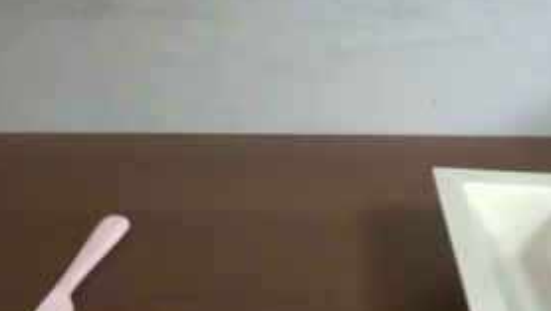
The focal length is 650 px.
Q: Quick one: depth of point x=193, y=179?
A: About 53.7 centimetres from the camera.
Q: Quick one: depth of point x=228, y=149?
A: About 59.3 centimetres from the camera.
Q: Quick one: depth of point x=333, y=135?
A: About 62.3 centimetres from the camera.
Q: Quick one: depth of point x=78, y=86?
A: About 60.2 centimetres from the camera.
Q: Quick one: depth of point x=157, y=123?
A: About 61.9 centimetres from the camera.
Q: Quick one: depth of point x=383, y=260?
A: About 43.2 centimetres from the camera.
